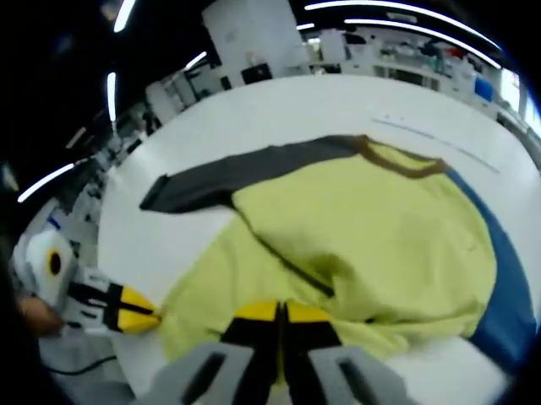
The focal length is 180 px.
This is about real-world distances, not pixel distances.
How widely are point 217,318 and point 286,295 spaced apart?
6.2cm

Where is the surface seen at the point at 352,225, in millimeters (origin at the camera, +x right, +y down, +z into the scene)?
(60, 6, 136)

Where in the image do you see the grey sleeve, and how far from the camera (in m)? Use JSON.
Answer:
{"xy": [245, 173], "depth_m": 0.236}

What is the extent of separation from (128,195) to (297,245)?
53.6cm

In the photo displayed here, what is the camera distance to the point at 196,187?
0.252 meters

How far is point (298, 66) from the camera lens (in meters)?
1.839

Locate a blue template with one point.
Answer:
(507,287)

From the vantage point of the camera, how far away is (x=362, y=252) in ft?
0.374

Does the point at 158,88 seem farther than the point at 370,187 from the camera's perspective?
Yes

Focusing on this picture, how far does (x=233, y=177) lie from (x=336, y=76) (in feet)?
2.463

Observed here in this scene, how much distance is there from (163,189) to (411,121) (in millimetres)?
516

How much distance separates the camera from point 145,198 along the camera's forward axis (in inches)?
11.61

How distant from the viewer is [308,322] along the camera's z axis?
83 millimetres

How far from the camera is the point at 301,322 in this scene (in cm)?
8.4

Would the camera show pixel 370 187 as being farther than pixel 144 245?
No

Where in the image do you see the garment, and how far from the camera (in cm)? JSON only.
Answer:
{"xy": [355, 244], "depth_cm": 12.1}

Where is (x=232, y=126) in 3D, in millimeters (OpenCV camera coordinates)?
(-115, -231, 393)

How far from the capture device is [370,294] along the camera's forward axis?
9.1 centimetres

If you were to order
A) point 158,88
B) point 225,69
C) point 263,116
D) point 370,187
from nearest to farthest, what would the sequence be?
1. point 370,187
2. point 263,116
3. point 225,69
4. point 158,88

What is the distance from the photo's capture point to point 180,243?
19.6cm
